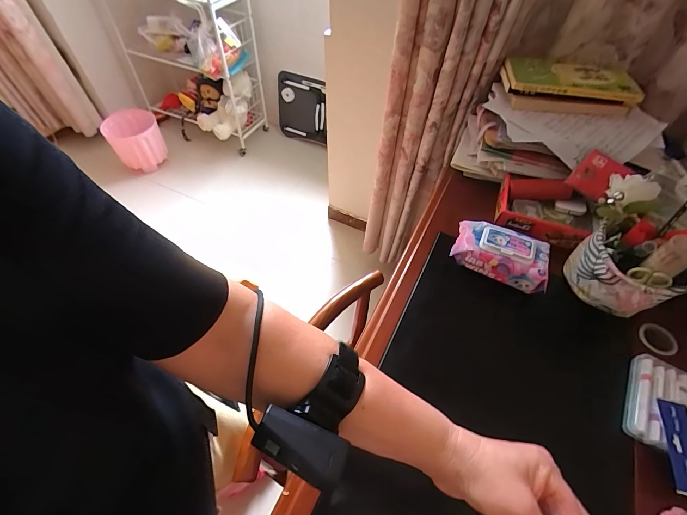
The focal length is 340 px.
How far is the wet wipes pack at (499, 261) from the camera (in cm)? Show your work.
Edge pixels: (453, 244), (548, 279)
True size ≈ 19.4 cm
Size in pixels = √((548 − 453)² + (279 − 244)²) = 101 px
Distance = focal length × true size ÷ size in pixels = 340 × 19.4 ÷ 101 = 65.3 cm
